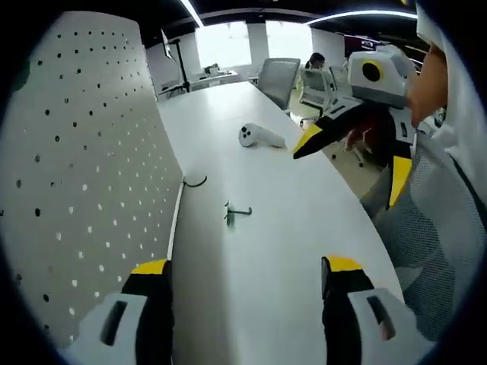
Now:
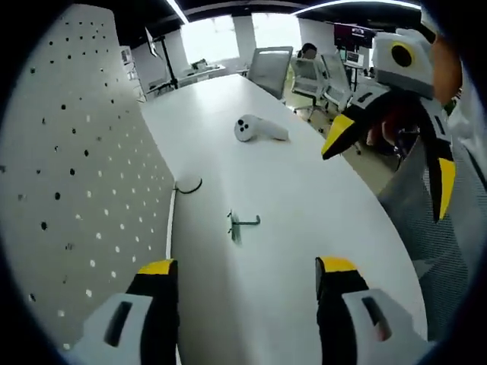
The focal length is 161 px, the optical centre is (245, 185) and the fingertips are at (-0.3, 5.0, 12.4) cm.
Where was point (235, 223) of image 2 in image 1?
[230, 211]
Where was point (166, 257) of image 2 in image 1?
[167, 249]
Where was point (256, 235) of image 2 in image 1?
[248, 224]
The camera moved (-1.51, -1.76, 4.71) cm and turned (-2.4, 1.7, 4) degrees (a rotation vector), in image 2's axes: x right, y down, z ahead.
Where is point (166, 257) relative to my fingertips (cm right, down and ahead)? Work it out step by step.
Same point in image 1: (167, 249)
Lens distortion: too large to triangulate
Estimated depth ≈ 19.5 cm
Right of the camera ≈ -11.4 cm
Down from the camera ≈ 10.3 cm
From the fingertips = (right, down, depth) - fingertips = (-11.4, 10.3, 19.5) - (-0.3, 5.0, 12.4) = (-11.1, 5.3, 7.1) cm
Would closing now pinch that exact spot? no
